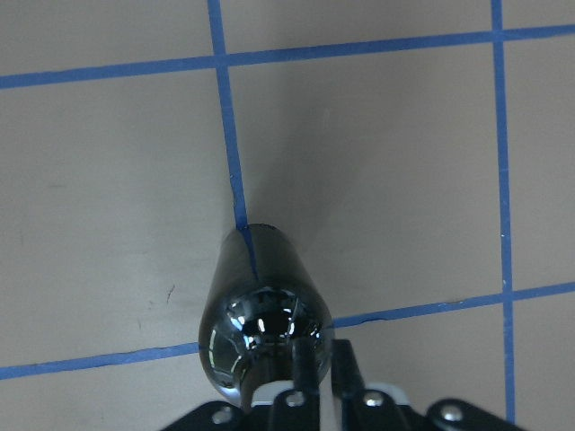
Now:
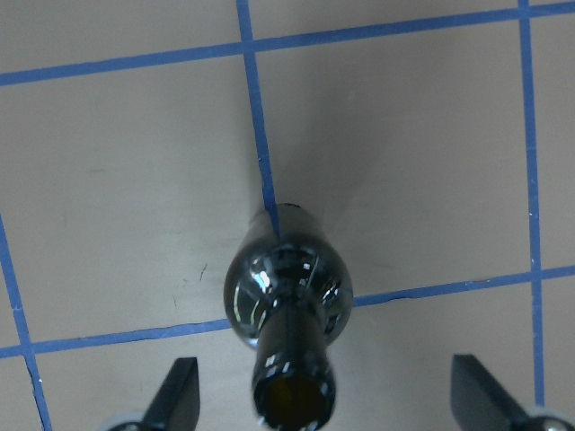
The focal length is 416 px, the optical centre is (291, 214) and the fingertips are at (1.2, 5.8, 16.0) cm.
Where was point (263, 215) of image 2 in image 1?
[236, 236]
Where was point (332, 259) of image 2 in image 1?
[312, 297]
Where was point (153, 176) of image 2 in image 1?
[118, 193]
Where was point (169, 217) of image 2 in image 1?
[134, 236]
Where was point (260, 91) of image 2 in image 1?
[233, 106]
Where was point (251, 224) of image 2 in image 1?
[222, 246]
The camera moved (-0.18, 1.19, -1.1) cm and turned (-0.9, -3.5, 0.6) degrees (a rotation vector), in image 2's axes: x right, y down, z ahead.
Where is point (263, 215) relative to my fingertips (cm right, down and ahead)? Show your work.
In image 1: (236, 236)
Lens distortion: small
Corrected for the turn = (236, 236) rotated by (0.9, 3.5, -0.6) degrees = (262, 230)
Shift in y = 230 - 215 = 15 px
Pixels from centre = 230 - 214 = 16 px
Depth = (focal length * move down - pixels from centre * move ahead) / shift = (416 * 1.19 - 16 * (-1.1)) / 15 = (495.04 - (-17.6)) / 15 = 512.64 / 15 = 34.2 cm
Right of the camera = (x - centre x) * depth / focal length = (263 - 291) * 34.2 / 416 = -2.3 cm
Down from the camera = (y - centre y) * depth / focal length = (215 - 214) * 34.2 / 416 = 0.1 cm
From the fingertips = (right, down, depth) - fingertips = (-2.3, 0.1, 34.2) - (1.2, 5.8, 16.0) = (-3.5, -5.7, 18.2) cm
Between the fingers? no
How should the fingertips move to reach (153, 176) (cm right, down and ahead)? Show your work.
In image 1: (118, 193)
Lens distortion: small
Corrected for the turn = (118, 193) rotated by (0.9, 3.5, -0.6) degrees = (147, 189)
Shift in y = 189 - 176 = 13 px
Pixels from centre = 189 - 214 = -25 px
Depth = (focal length * move down - pixels from centre * move ahead) / shift = (416 * 1.19 - (-25) * (-1.1)) / 13 = (495.04 - 27.5) / 13 = 467.54 / 13 = 36.0 cm
Right of the camera = (x - centre x) * depth / focal length = (153 - 291) * 36.0 / 416 = -11.9 cm
Down from the camera = (y - centre y) * depth / focal length = (176 - 214) * 36.0 / 416 = -3.3 cm
From the fingertips = (right, down, depth) - fingertips = (-11.9, -3.3, 36.0) - (1.2, 5.8, 16.0) = (-13.1, -9.1, 20.0) cm
Between the fingers? no
